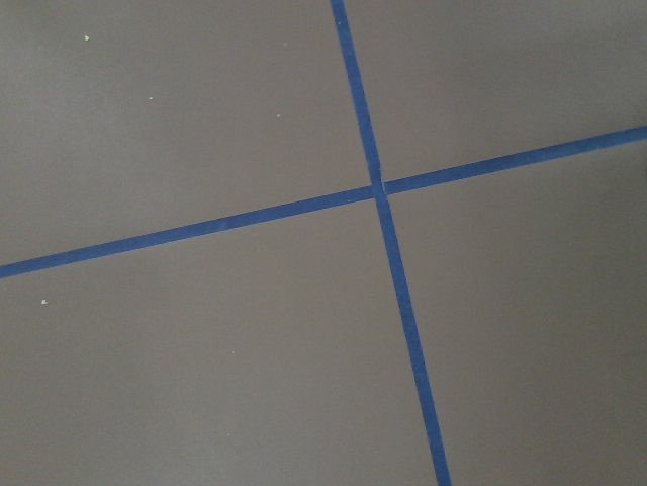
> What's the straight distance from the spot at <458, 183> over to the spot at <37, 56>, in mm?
About 356 millimeters, straight-line.
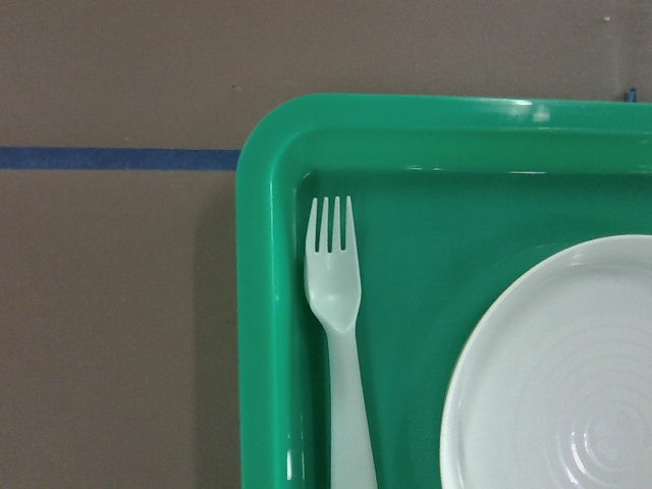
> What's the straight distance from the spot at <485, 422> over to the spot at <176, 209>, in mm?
About 166 millimeters, straight-line.
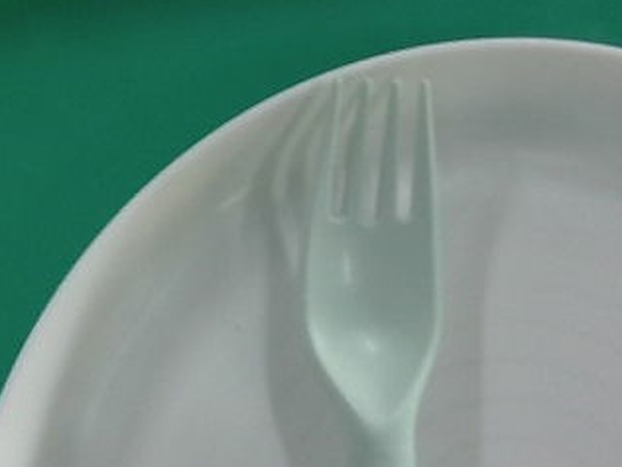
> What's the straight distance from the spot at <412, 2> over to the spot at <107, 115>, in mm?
About 64 millimeters, straight-line.
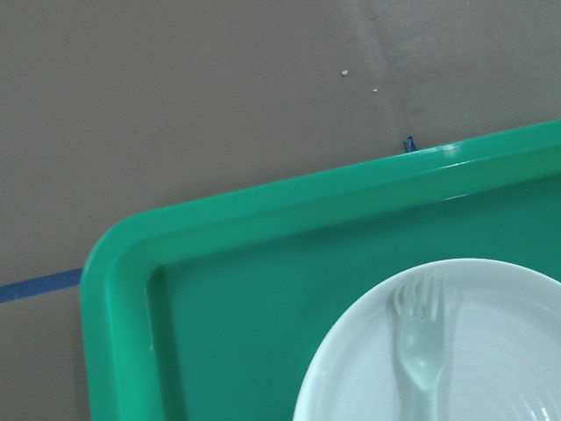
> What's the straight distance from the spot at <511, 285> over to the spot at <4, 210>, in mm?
About 290 millimeters, straight-line.
